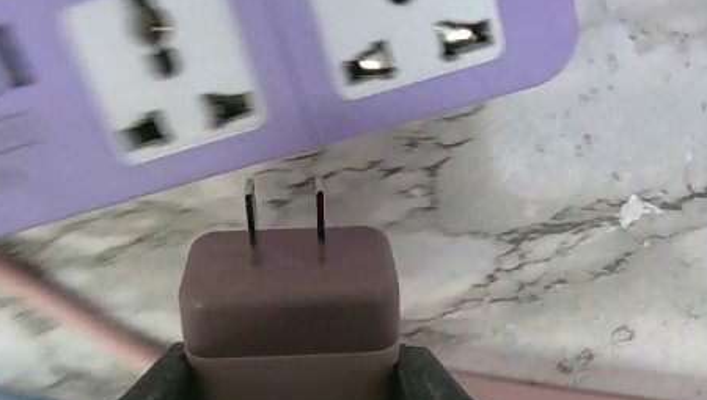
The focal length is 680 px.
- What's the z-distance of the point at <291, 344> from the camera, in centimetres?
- 12.3 centimetres.
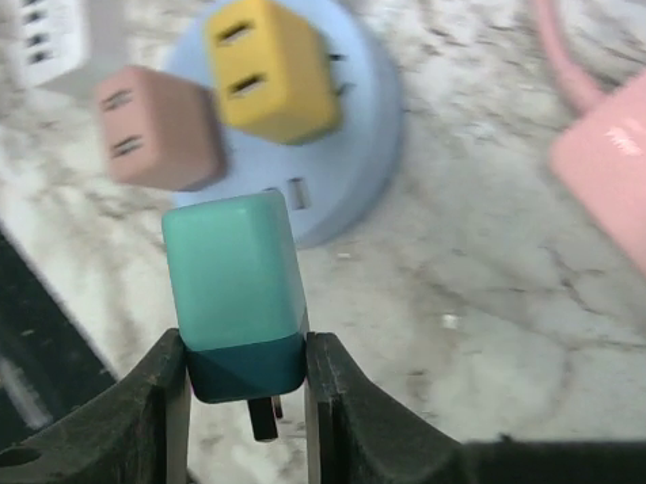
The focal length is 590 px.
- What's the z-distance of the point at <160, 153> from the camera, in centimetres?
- 20.7 centimetres.
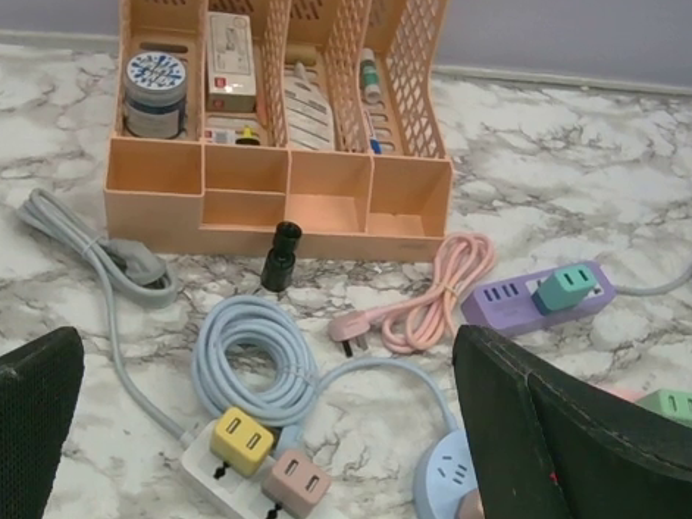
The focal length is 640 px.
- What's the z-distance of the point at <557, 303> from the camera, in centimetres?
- 61.3 centimetres.
